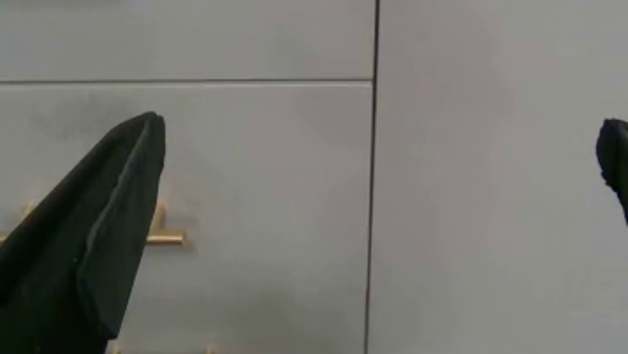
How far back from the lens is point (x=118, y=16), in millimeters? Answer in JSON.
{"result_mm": 287}
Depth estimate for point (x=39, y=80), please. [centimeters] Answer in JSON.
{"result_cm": 32}
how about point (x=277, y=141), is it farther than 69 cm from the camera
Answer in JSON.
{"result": false}
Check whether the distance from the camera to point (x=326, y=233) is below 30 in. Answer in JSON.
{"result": true}
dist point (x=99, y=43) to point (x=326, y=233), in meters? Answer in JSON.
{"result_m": 0.20}
